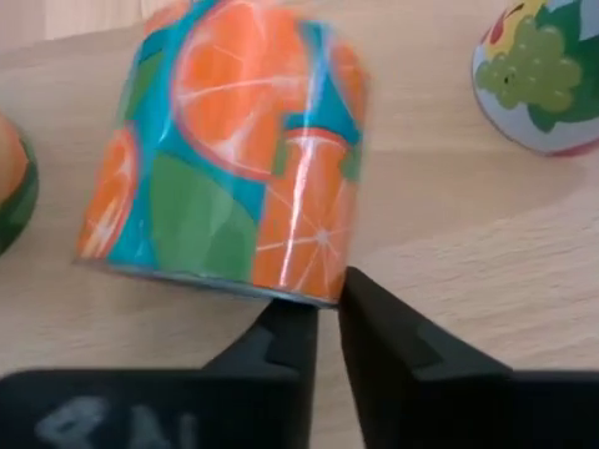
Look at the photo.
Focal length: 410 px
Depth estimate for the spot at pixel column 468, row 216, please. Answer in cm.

14.4 centimetres

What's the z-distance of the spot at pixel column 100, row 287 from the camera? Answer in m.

0.127 metres

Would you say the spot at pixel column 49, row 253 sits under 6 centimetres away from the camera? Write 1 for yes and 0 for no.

0

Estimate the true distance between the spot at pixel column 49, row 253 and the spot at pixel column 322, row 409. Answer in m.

0.099 metres

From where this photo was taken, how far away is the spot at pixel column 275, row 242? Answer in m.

0.075 metres

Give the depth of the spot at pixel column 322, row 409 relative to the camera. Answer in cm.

12.4 centimetres

